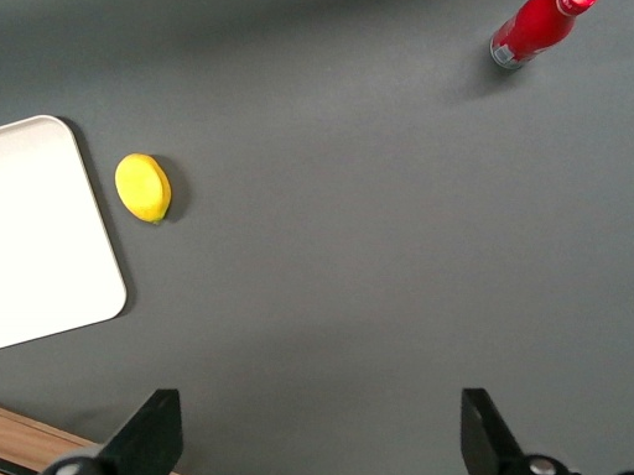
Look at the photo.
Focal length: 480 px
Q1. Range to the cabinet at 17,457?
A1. 60.9 cm

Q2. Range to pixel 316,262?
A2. 62.4 cm

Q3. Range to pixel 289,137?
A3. 60.4 cm

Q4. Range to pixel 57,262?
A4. 64.2 cm

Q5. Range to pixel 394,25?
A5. 57.8 cm

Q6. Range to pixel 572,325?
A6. 61.5 cm

